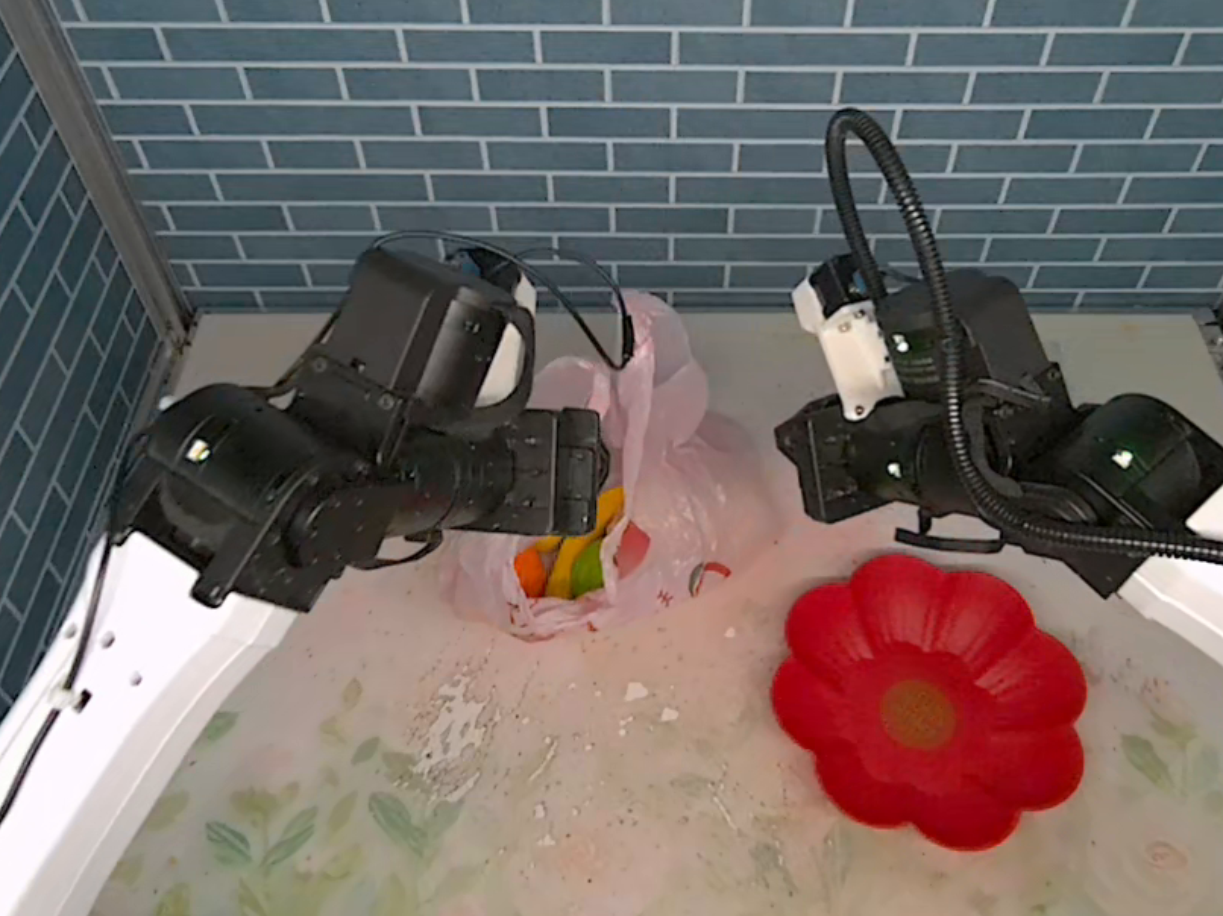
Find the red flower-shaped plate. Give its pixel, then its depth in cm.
(930, 701), 94.7 cm
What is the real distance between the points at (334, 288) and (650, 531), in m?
0.56
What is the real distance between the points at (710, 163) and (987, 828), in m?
0.66
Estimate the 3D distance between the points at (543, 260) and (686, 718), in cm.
52.6
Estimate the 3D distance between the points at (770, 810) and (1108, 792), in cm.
27.5
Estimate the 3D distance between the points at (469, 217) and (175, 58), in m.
0.31
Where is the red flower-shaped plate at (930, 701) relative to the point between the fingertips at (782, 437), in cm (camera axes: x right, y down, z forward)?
14.8, 22.8, 21.2
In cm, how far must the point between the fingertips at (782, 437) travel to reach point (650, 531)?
19.5
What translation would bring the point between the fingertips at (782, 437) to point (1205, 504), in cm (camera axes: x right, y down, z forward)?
15.7, 2.4, -25.2
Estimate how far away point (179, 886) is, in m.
0.85
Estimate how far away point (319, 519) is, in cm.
41.2
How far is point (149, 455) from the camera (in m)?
0.42
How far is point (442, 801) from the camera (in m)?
0.89
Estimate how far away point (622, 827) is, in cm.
87.6
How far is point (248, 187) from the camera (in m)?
1.14
